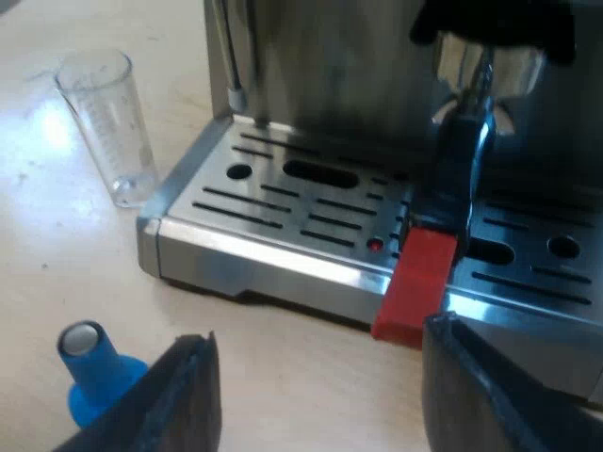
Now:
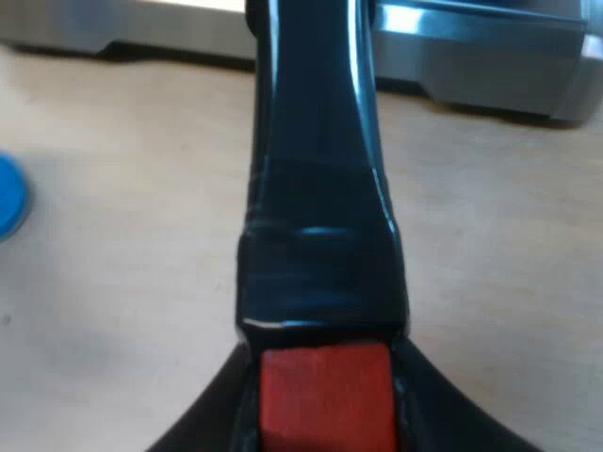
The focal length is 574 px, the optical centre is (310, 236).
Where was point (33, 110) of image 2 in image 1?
[172, 332]
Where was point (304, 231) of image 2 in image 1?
moved
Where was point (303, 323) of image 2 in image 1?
moved
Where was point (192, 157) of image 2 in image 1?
[288, 388]
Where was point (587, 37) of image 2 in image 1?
out of view
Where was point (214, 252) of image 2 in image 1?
out of view
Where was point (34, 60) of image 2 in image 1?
[181, 293]
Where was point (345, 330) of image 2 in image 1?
moved
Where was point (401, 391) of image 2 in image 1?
on the gripper
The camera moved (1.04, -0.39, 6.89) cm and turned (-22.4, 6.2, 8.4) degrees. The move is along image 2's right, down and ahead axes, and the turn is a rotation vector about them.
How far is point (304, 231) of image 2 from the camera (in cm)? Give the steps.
Same point in image 1: it moved, so can't triangulate
Depth ≈ 8.8 cm
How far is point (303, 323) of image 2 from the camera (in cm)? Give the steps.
Same point in image 1: it moved, so can't triangulate
Depth ≈ 8.3 cm
